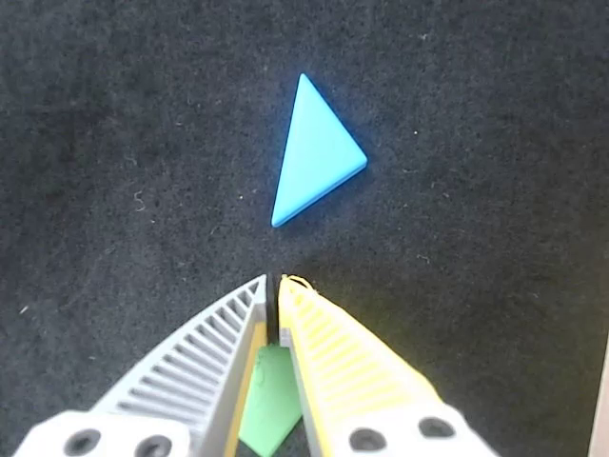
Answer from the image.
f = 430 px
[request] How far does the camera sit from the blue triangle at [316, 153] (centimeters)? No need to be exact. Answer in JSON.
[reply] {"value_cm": 13}
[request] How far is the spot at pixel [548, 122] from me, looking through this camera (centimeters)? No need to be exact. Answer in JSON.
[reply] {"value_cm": 13}
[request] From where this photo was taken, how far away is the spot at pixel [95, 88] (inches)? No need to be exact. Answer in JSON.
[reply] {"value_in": 6}
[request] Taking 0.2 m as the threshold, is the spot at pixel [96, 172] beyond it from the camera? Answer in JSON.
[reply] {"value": false}
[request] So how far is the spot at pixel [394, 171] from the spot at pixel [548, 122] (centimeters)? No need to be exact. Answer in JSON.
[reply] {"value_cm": 5}
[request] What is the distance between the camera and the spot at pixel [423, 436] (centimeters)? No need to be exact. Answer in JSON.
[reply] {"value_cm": 7}
